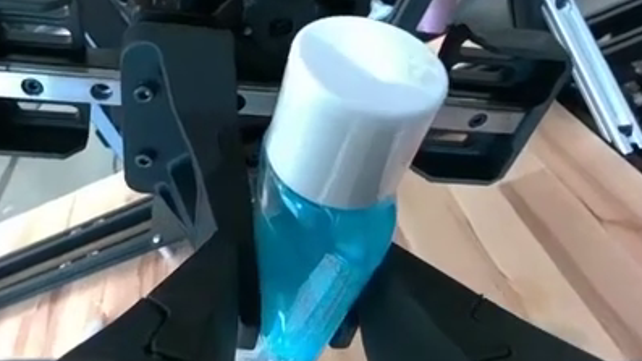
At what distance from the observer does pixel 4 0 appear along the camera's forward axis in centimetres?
11.9

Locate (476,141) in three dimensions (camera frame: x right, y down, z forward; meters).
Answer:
(0.050, -0.013, 0.179)

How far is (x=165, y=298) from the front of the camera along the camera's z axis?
7.3cm

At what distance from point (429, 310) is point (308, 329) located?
0.092 ft

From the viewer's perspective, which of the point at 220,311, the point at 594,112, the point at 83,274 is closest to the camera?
the point at 220,311

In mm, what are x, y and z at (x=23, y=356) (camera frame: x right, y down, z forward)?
(-305, 182, 502)

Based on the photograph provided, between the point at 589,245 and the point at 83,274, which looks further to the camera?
the point at 83,274

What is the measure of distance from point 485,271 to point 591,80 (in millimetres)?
190

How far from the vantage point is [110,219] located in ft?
1.973

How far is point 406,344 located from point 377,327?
11 mm

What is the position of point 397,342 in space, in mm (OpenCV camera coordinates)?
(11, 25, 83)

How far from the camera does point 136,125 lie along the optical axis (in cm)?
13.0

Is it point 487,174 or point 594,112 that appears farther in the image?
point 594,112

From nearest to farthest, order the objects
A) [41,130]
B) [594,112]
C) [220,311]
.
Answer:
[220,311], [41,130], [594,112]

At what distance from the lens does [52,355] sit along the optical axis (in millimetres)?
489

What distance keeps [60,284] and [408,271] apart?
22.79 inches

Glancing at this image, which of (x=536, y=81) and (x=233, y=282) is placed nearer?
(x=233, y=282)

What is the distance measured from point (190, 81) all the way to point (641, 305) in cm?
34.8

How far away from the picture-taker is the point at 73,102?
5.48 inches

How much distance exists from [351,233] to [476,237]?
0.376m

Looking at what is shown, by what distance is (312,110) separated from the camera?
0.079 m

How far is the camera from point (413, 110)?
7.7 centimetres

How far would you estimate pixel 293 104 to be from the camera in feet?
0.266
